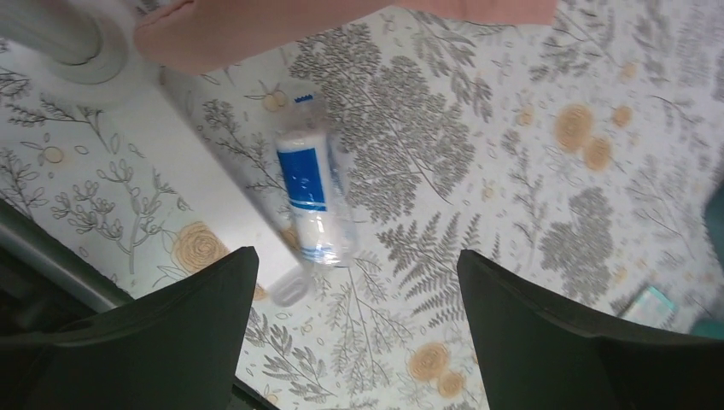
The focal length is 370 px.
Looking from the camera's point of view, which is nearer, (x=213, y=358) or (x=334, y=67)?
(x=213, y=358)

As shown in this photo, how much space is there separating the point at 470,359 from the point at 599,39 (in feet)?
0.970

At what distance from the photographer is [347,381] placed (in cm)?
30.5

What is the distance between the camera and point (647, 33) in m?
0.304

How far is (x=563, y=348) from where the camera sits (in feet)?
0.236

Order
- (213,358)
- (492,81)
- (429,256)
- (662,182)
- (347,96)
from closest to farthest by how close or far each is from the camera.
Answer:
(213,358), (347,96), (492,81), (429,256), (662,182)

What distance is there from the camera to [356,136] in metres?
0.251

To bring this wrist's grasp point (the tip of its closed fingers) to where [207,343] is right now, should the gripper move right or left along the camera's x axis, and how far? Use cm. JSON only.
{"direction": "left", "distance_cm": 4.1}

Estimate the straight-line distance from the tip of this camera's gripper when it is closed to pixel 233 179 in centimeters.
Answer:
11.5

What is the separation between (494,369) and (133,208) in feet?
0.709

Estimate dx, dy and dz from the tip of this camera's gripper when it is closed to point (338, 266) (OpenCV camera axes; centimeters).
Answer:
(-1.6, 2.3, 12.3)

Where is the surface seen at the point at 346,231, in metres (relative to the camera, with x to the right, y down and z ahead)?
(-0.013, 0.017, 0.268)

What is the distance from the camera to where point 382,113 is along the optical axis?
25.2cm

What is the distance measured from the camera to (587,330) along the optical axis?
69mm

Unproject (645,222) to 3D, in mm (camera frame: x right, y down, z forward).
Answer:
(285, 14, 368)

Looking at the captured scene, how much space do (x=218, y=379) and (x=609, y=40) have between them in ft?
1.178

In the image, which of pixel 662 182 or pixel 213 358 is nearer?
pixel 213 358

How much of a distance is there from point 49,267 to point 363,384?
23.9 cm

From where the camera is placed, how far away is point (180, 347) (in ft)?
0.284

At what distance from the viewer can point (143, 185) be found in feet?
0.719

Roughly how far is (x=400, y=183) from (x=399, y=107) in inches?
2.14

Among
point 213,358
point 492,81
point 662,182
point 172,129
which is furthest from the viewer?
point 662,182

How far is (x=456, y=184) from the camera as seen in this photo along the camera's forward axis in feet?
0.939

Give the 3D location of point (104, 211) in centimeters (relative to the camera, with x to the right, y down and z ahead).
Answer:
(-15.4, 0.1, 21.6)

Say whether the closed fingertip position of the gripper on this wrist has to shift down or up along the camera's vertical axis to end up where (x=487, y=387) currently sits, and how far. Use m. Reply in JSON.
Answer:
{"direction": "down", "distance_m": 0.038}

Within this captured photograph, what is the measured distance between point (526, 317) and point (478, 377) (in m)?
0.308

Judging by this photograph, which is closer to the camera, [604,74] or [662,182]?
[604,74]
